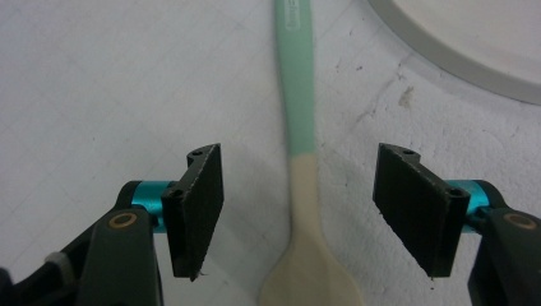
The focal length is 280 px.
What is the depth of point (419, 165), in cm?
7.8
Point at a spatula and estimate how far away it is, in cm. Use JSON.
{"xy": [309, 281], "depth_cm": 10.9}
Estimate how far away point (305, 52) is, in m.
0.135
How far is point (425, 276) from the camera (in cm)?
10.7
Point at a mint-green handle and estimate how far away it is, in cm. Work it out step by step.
Pixel: (294, 15)
Edges: (281, 78), (312, 77)
Size in the image = sqrt((312 - 281)^2 + (78 - 77)^2) = 31 px
Physical size ≈ 1.5 cm
Depth = focal length * physical size / size in the image = 280 * 1.5 / 31 = 13.5 cm
